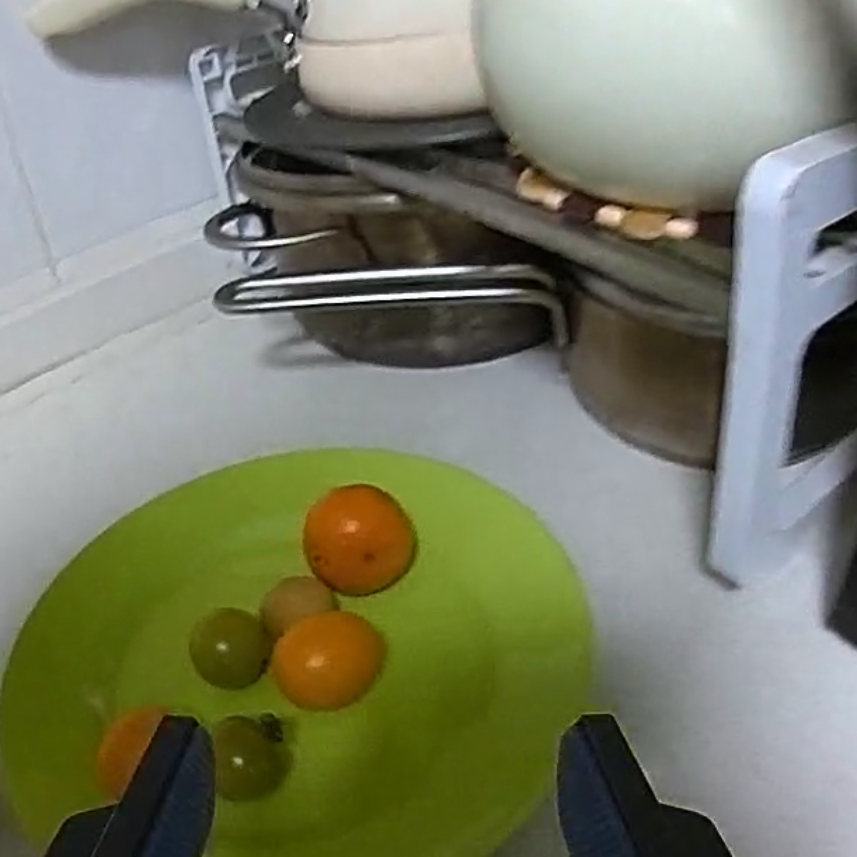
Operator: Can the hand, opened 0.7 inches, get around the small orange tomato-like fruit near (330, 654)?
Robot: No.
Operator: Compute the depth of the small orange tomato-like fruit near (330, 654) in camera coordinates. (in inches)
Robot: 11.1 inches.
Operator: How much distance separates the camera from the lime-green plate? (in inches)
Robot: Maybe 10.5 inches.
